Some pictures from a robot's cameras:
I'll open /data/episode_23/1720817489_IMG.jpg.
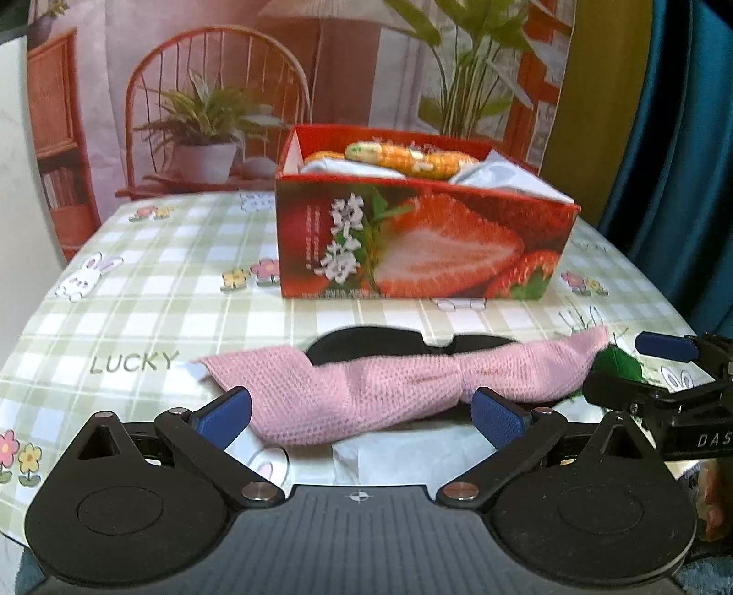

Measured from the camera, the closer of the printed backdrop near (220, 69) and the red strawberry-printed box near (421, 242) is the red strawberry-printed box.
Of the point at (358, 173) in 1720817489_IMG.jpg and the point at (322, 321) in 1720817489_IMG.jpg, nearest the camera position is the point at (358, 173) in 1720817489_IMG.jpg.
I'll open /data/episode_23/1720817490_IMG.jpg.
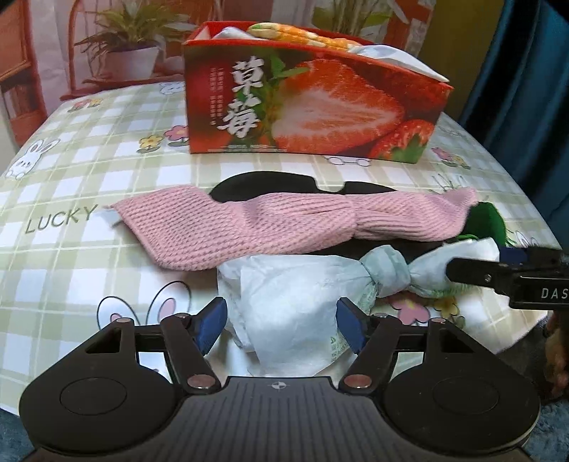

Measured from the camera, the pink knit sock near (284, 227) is 18.1 cm away.
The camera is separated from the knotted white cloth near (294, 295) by 14.2 cm.
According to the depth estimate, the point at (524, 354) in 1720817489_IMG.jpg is 26.1 cm from the camera.
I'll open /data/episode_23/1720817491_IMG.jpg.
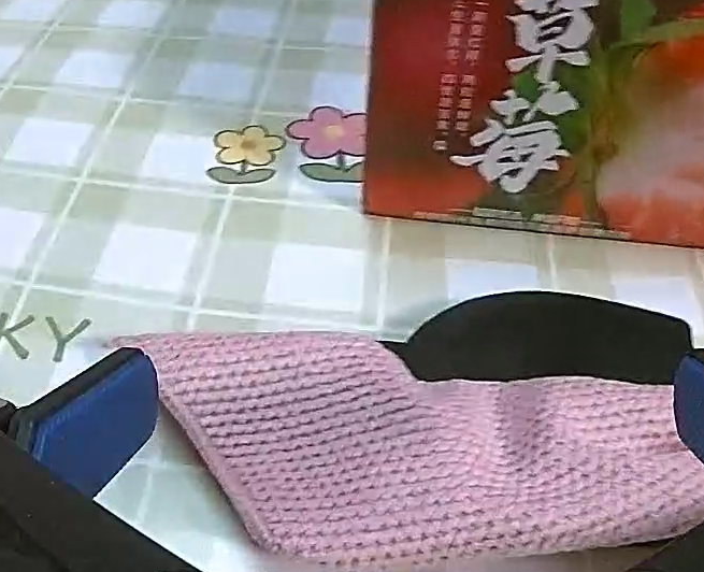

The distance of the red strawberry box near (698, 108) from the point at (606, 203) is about 5.4 cm.
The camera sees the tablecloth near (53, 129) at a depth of 34.7 cm.
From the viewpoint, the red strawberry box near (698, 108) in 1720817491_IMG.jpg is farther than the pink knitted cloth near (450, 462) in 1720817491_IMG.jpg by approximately 4.8 cm.
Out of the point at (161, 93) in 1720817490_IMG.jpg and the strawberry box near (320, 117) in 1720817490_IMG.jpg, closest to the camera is the strawberry box near (320, 117) in 1720817490_IMG.jpg.
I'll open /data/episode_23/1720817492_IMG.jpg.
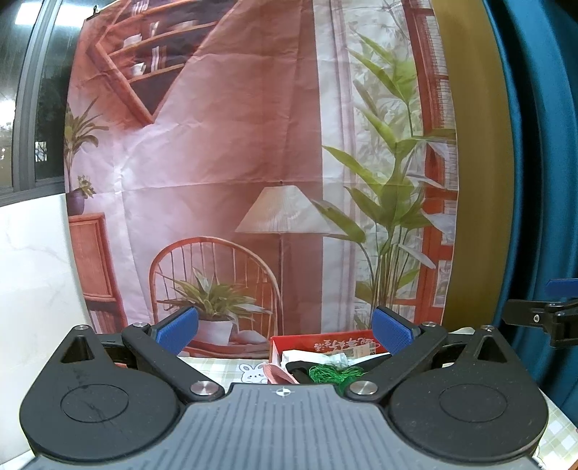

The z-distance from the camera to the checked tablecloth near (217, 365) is 62.9 cm.
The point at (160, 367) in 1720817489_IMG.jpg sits 25.1 cm from the camera.
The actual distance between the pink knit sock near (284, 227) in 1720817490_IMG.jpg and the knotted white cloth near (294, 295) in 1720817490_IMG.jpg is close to 5.5 cm.
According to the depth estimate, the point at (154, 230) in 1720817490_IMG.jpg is 17.5 cm from the camera.
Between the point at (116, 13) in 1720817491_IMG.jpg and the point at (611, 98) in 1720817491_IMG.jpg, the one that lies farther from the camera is the point at (116, 13) in 1720817491_IMG.jpg.
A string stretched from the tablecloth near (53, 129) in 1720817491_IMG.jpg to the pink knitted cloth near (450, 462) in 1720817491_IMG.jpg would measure 24.1 cm.
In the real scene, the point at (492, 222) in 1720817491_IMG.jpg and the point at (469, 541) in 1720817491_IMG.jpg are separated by 15.1 cm, point to point.
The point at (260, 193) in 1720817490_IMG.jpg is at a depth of 22.8 cm.
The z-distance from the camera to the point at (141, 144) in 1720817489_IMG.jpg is 55.5 cm.
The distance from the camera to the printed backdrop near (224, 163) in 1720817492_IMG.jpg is 66.4 cm.
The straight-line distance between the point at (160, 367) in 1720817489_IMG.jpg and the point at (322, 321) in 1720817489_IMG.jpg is 15.4 cm.
